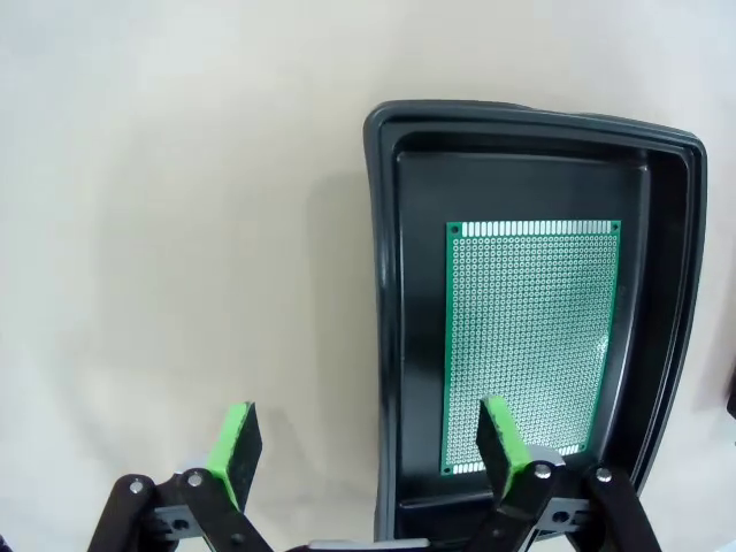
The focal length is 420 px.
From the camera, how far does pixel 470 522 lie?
0.175m

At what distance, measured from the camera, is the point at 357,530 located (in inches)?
7.62

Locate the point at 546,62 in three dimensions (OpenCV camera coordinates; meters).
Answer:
(0.071, -0.088, 0.139)

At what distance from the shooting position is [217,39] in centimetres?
13.2

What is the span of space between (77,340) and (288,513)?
0.445 feet

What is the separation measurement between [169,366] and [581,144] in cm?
19.0

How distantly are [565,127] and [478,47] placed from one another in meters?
0.047

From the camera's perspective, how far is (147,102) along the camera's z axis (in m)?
0.137

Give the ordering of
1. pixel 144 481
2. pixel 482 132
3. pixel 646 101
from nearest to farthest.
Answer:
pixel 144 481 → pixel 482 132 → pixel 646 101

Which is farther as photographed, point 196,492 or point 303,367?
point 303,367

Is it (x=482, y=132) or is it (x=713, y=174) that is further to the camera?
(x=713, y=174)

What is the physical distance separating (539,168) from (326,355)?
114mm

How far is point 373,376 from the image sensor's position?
0.556ft

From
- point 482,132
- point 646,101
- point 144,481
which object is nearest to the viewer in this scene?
point 144,481

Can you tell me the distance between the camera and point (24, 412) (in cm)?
17.0

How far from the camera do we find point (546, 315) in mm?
165

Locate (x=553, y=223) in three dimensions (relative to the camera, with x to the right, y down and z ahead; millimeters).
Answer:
(75, -23, 155)

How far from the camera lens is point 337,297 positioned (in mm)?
160

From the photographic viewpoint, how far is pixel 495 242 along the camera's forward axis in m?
0.156

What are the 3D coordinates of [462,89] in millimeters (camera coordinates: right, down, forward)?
(35, -72, 142)

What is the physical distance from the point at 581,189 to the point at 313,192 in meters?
0.108

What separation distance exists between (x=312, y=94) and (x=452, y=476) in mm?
180
